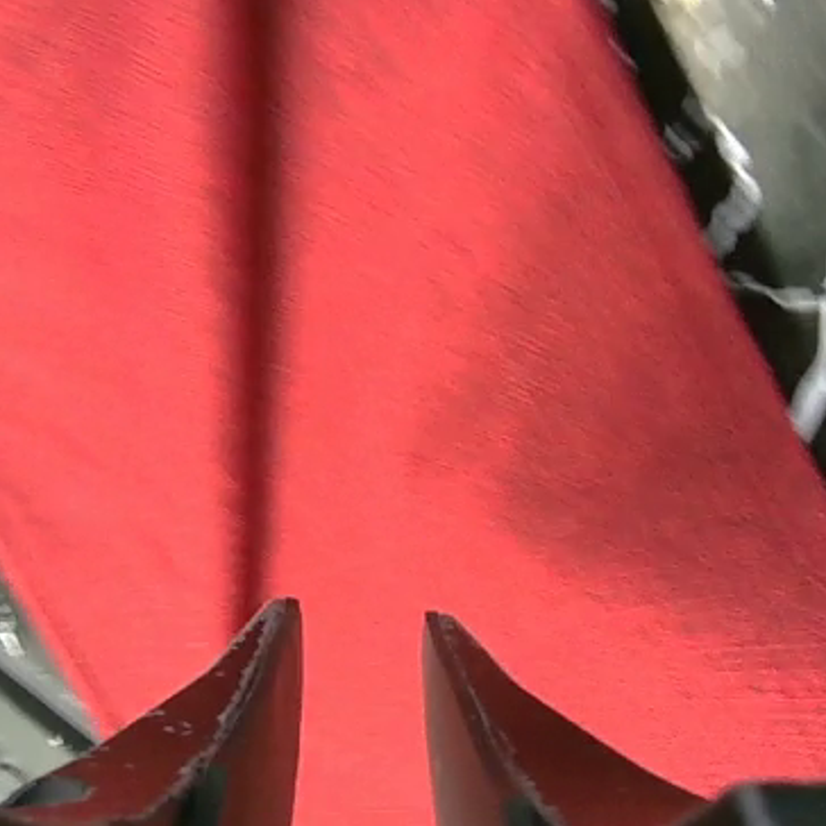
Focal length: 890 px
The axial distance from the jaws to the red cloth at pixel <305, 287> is 6.4 cm.
